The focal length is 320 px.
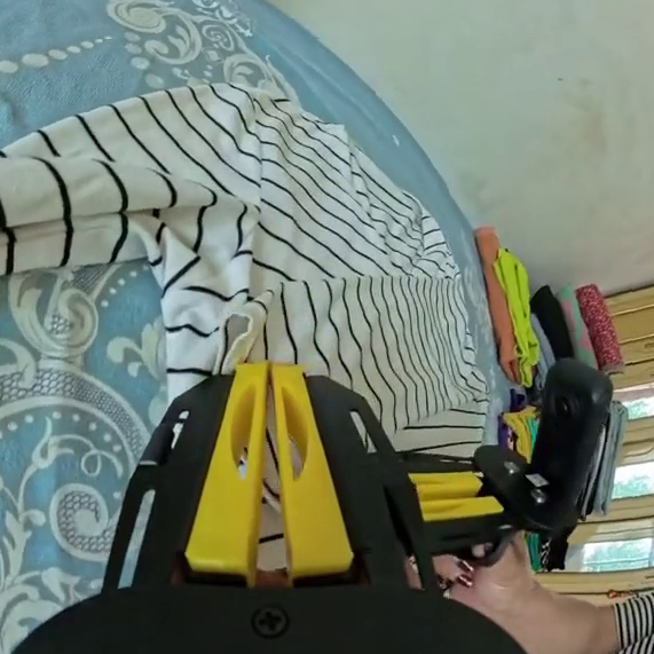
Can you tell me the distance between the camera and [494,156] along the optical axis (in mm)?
822

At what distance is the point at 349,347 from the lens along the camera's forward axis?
0.272 m

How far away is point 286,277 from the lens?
0.229 metres

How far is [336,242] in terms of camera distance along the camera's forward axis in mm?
311

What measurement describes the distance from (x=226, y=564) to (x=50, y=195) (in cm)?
14.3

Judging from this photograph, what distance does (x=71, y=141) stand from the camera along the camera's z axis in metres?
0.133

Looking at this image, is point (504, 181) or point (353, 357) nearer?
point (353, 357)

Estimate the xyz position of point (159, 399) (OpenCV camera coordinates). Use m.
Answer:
(-0.086, 0.036, 0.149)

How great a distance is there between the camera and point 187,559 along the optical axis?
0.052 meters

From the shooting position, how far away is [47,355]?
11.0 cm

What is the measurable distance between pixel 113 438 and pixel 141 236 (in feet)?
0.331

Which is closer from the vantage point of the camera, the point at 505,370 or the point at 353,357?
the point at 353,357

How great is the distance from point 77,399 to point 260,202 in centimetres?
17.9

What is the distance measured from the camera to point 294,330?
22.0 cm

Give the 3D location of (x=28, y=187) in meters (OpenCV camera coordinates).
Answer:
(-0.109, -0.060, 0.083)

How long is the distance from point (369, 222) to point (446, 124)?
593 millimetres

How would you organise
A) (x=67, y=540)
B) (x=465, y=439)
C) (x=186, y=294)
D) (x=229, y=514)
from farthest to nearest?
1. (x=465, y=439)
2. (x=186, y=294)
3. (x=67, y=540)
4. (x=229, y=514)

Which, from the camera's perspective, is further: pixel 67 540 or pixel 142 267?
pixel 142 267

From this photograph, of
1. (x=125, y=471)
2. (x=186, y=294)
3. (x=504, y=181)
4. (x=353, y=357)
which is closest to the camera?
(x=125, y=471)

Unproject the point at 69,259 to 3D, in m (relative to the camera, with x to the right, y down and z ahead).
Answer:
(-0.121, -0.038, 0.123)

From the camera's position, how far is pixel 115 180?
0.382 ft

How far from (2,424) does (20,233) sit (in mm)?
84

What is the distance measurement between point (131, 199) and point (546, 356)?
1.505 m
